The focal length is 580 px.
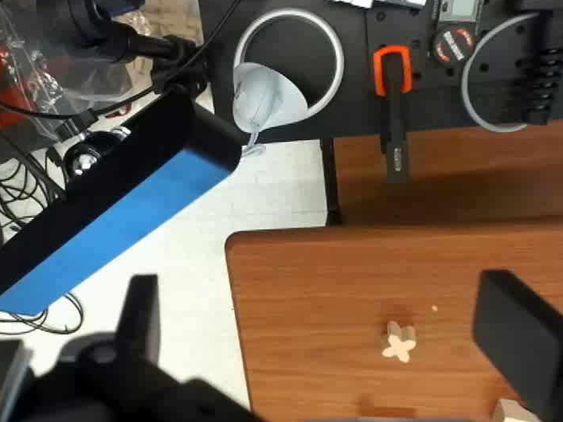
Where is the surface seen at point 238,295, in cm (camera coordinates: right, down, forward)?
(-4.5, 8.8, 60.6)

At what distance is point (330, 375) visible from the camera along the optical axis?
616 mm

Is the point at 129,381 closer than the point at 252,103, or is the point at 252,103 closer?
the point at 129,381

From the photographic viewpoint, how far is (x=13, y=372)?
101mm

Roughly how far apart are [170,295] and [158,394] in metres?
1.552

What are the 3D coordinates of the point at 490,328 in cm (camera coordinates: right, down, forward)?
(5.4, 3.1, 15.8)

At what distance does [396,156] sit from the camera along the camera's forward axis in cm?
53.7

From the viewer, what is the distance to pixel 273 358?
24.55 inches

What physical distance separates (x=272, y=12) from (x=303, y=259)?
231mm

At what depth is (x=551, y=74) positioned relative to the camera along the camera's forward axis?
48.3 centimetres

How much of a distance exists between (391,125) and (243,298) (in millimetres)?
229

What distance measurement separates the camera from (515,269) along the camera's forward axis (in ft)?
1.778

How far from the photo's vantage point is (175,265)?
5.134 feet

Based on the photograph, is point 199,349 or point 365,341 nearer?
point 365,341

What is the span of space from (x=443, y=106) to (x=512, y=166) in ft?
1.177

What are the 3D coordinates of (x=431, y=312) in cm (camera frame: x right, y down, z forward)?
(14.1, 9.7, 57.0)

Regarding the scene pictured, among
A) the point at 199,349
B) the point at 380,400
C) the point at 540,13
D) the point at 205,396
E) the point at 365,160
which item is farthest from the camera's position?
the point at 199,349

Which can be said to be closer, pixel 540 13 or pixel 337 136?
pixel 540 13

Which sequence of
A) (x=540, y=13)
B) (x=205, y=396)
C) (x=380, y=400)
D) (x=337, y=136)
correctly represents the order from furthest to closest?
1. (x=380, y=400)
2. (x=337, y=136)
3. (x=540, y=13)
4. (x=205, y=396)

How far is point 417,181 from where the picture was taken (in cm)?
86.4

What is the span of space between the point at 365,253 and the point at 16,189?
1.369 meters

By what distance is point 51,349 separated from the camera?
1796mm

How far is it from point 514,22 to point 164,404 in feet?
1.562
